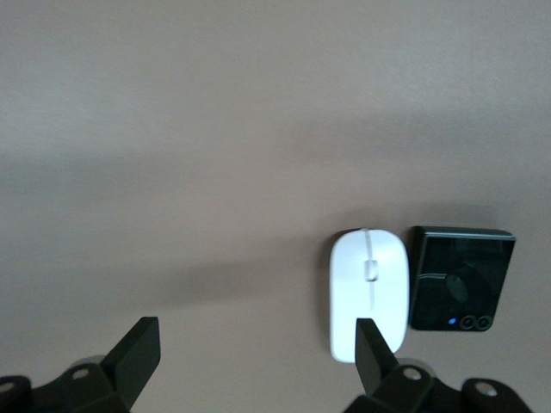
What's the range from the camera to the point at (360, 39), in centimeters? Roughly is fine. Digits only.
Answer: 22
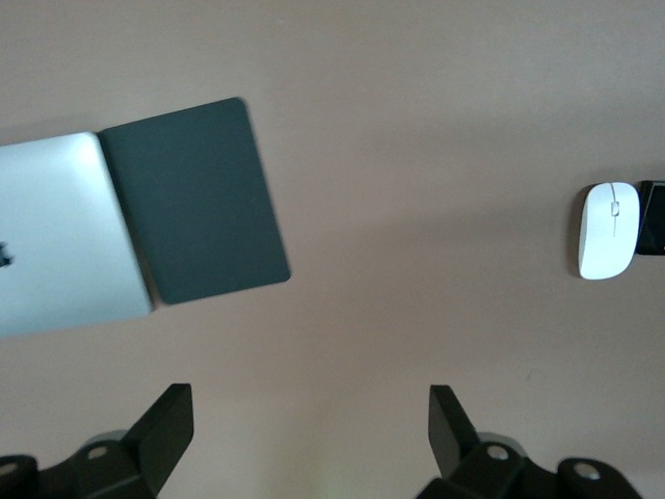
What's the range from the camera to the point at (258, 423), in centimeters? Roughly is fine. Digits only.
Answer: 54
